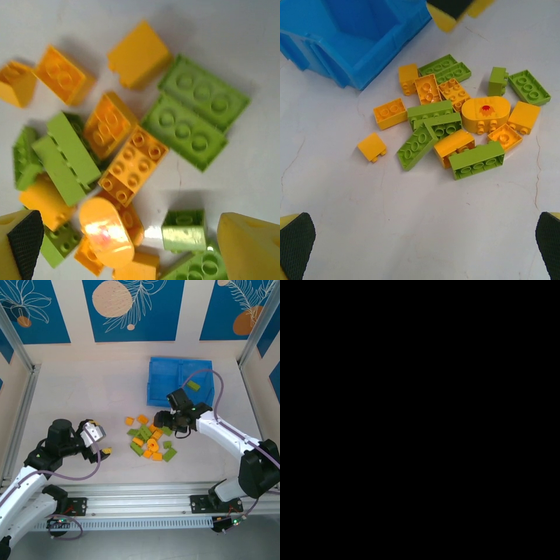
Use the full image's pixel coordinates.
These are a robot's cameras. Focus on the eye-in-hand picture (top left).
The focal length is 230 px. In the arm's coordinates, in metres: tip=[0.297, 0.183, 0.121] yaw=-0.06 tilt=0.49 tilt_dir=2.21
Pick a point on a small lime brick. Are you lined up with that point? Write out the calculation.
Small lime brick: pixel (185, 230)
Spot straight below the gripper: (169, 167)
Offset right in the picture ≈ 0.016 m
Offset up in the picture ≈ -0.039 m
Picture right, in the arm's axes = (cos(yaw), sin(yaw)) = (cos(-0.06), sin(-0.06)) = (0.998, -0.060)
Picture up, in the arm's axes = (-sin(yaw), cos(yaw)) = (0.060, 0.998)
Move = offset right × picture right + offset up × picture up = 0.016 × (0.998, -0.060) + (-0.039) × (0.060, 0.998) = (0.014, -0.040) m
Goal = tip + move = (0.297, 0.183) + (0.014, -0.040) = (0.311, 0.143) m
Distance to move = √(0.014² + (-0.040)²) = 0.042 m
Lined up (within 0.02 m)? 0.042 ≥ 0.02, so no
